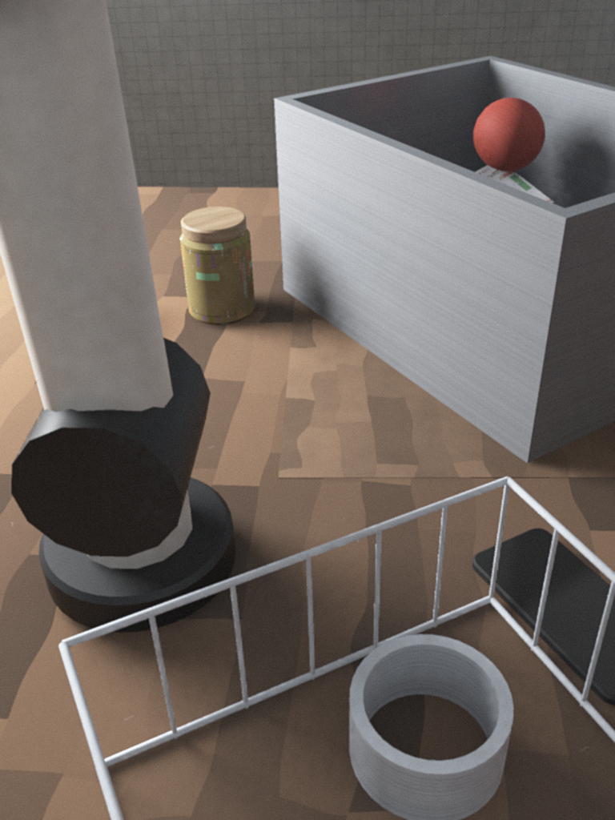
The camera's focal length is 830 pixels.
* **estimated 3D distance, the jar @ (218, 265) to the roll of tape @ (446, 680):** 51.6 cm.
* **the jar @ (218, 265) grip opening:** 7.2 cm.
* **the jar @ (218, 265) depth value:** 87.8 cm.
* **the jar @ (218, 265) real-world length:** 12.6 cm.
